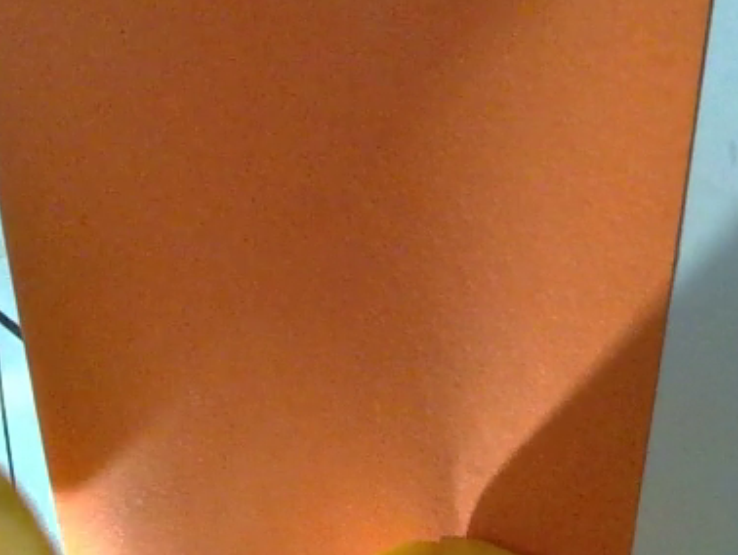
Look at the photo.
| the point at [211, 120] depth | 11.5 cm. |
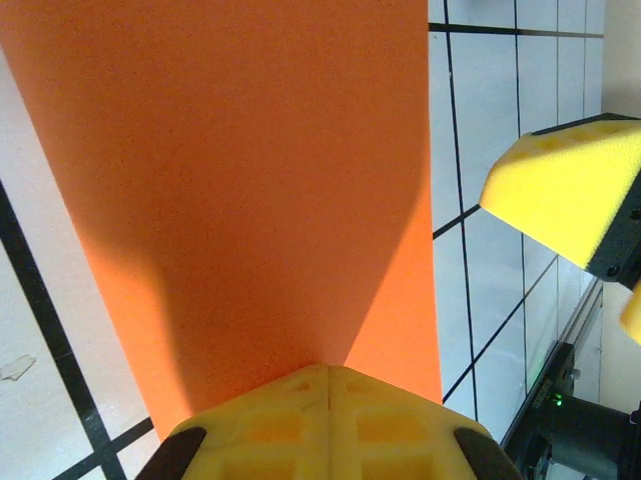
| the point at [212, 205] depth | 8.3 cm. |
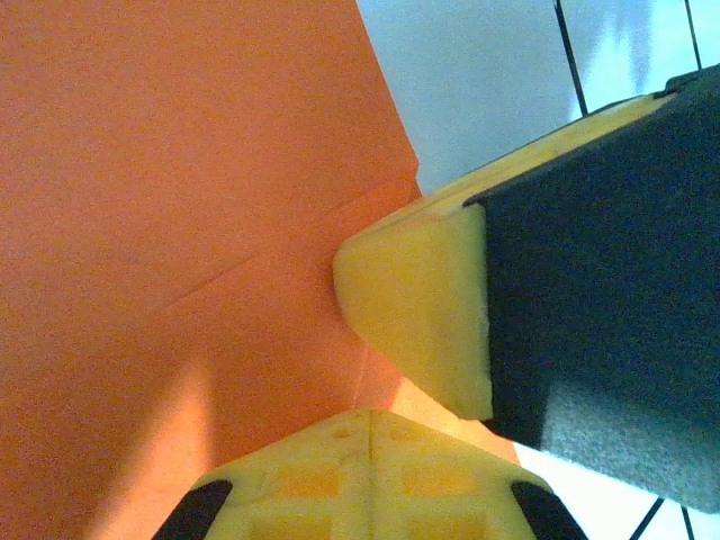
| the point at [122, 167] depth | 7.3 cm. |
